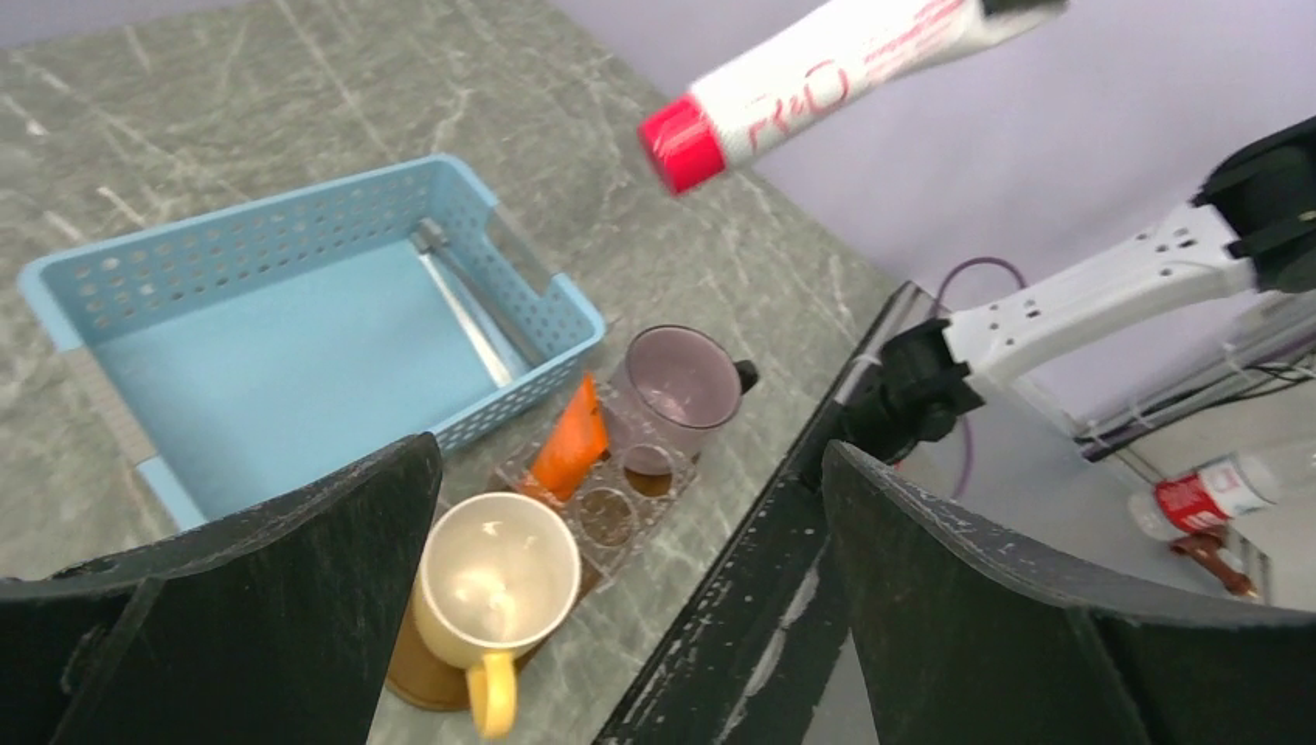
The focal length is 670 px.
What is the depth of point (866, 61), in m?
0.209
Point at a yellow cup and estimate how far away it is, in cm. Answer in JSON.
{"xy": [495, 590], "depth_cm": 42.6}
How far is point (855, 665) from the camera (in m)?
0.534
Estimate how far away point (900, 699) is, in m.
0.102
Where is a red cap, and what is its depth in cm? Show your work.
Location: (678, 138)
Endpoints: (662, 109), (701, 181)
Size in the image = √((701 - 662)² + (181 - 109)²) = 82 px
Actual size ≈ 2.6 cm
Distance from the camera = focal length × actual size / size in the image = 670 × 2.6 / 82 = 21.2 cm
